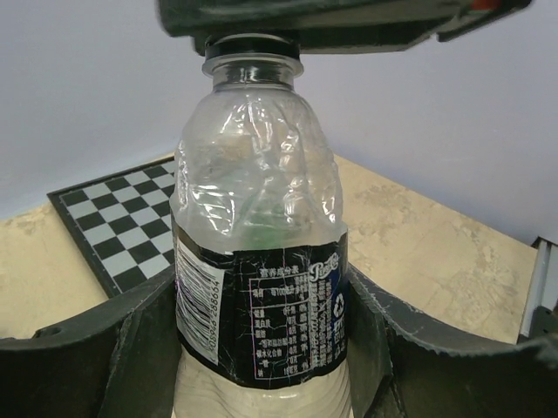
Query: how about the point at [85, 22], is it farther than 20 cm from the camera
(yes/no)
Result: yes
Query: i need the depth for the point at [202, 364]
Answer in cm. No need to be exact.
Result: It's roughly 9 cm from the lens.
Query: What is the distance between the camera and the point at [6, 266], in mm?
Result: Around 461 mm.
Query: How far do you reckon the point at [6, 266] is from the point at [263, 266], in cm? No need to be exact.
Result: Straight line: 53 cm.
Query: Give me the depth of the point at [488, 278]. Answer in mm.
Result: Close to 556 mm.
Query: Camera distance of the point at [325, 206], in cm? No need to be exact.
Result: Roughly 10 cm.
